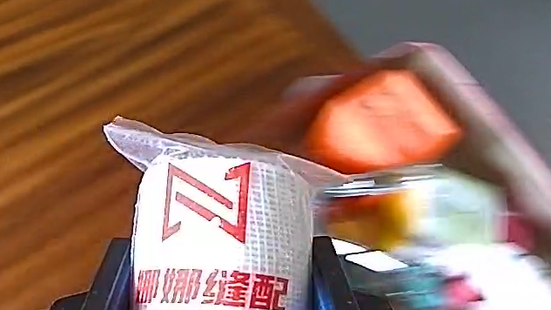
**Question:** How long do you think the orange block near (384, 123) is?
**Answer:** About 80 millimetres.

